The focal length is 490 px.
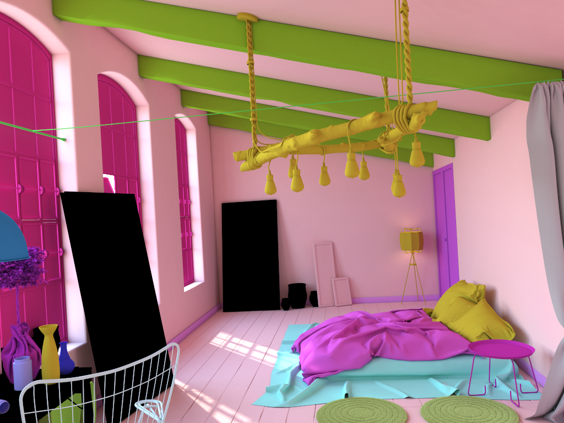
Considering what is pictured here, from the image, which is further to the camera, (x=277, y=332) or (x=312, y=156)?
(x=312, y=156)

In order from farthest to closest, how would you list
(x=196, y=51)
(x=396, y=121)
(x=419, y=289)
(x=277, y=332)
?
(x=419, y=289) > (x=277, y=332) > (x=196, y=51) > (x=396, y=121)

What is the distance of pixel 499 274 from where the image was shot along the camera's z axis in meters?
6.02

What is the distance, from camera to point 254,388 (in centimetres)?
531

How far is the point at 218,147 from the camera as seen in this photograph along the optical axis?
10.2 m

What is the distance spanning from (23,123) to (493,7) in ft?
13.0

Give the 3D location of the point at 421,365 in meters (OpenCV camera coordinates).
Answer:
(1.51, 1.61, 5.30)

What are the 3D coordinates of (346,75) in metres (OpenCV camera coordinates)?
(0.73, -1.61, 5.53)

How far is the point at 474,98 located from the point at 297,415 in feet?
12.6

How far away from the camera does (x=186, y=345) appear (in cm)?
729

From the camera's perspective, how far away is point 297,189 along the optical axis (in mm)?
3713

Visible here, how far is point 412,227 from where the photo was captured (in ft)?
32.1

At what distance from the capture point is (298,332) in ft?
25.3

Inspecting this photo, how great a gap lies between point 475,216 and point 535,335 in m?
2.29

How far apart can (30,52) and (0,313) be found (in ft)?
7.86

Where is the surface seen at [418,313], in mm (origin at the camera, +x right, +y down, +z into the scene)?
(1888, 1337, 6763)

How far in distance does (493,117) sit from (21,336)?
214 inches

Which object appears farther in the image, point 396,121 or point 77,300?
point 77,300

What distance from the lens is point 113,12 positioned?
4505mm

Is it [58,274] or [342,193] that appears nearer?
[58,274]

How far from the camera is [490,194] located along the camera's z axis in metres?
6.21

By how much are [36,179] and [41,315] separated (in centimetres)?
125

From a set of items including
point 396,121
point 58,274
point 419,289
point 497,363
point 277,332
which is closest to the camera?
point 396,121
